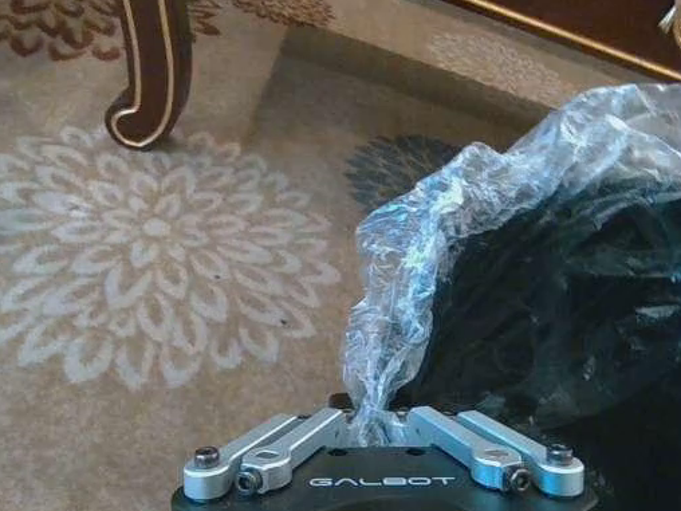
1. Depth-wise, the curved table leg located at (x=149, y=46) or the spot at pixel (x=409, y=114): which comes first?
curved table leg located at (x=149, y=46)
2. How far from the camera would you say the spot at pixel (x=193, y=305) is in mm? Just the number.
597
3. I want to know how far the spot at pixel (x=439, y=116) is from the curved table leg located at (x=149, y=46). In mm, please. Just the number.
645
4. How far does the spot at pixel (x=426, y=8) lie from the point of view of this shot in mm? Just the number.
1631
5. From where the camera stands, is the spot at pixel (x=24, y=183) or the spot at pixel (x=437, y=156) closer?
spot at pixel (x=24, y=183)
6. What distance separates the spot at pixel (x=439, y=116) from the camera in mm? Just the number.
1128
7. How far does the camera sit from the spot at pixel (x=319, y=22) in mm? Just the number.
1299
